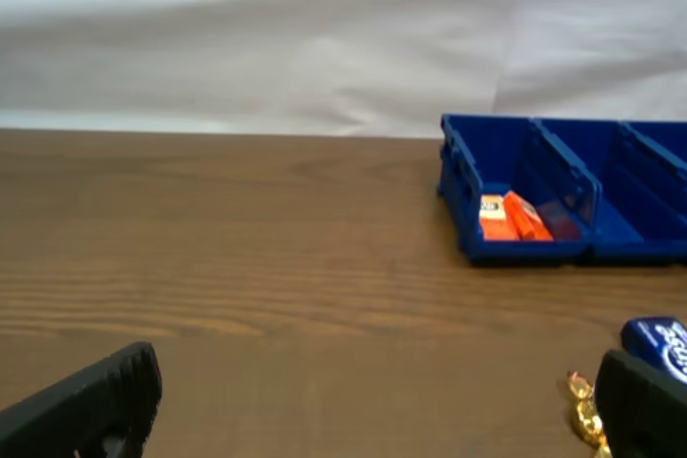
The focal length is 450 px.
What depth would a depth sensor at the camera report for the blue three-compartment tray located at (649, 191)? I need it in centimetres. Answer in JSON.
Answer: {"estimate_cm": 43.4}
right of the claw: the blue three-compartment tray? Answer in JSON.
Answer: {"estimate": true}
